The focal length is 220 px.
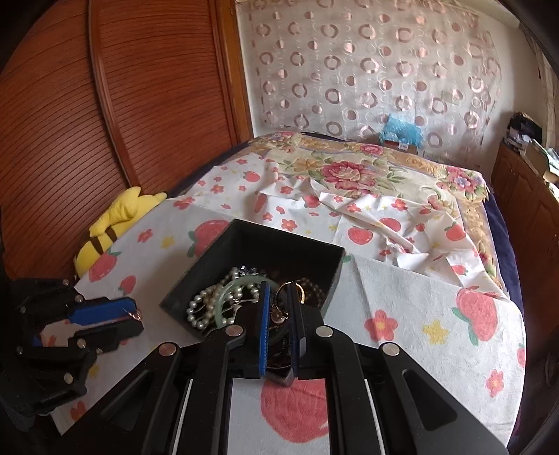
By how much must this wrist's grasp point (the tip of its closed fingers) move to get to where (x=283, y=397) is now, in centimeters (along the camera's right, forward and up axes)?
(0.4, 2.0, -10.3)

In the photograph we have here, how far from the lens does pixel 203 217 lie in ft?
1.137

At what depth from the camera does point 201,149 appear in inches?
40.50

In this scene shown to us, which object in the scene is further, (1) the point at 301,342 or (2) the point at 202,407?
(1) the point at 301,342

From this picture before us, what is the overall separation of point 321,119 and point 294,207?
144.6cm

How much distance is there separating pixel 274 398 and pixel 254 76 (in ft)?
7.624

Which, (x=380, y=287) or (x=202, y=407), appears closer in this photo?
(x=202, y=407)

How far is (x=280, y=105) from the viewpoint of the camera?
1830mm

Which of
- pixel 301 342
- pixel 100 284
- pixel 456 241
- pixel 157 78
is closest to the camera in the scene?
pixel 301 342

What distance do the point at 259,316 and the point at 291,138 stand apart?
130.5 cm

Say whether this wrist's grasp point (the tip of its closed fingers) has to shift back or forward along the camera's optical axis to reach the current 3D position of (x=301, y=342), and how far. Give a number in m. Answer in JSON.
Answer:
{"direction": "back", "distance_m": 0.054}

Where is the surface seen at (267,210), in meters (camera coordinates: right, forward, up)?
(-0.036, 0.685, 0.081)

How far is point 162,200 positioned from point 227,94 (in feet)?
2.443

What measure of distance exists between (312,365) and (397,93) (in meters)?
1.971

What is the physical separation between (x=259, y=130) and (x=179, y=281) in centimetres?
227.5

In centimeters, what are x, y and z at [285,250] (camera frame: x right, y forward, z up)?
(0.8, 22.0, -1.5)

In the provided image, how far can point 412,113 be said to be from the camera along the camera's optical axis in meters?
1.328

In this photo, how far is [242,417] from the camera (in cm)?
13.6

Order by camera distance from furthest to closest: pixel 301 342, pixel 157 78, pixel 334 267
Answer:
pixel 157 78
pixel 334 267
pixel 301 342

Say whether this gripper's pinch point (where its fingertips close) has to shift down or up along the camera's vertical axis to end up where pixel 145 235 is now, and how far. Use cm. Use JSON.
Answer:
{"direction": "up", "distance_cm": 3.7}

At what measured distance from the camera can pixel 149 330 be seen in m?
0.203

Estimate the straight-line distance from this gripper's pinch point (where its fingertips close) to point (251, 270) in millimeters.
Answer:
104

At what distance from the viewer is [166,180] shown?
0.893 m

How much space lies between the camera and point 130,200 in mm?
524

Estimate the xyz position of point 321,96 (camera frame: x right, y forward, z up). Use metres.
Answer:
(0.384, 1.600, 1.240)

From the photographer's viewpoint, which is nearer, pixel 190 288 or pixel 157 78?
pixel 190 288

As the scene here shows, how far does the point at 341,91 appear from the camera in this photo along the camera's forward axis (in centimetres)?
149.0
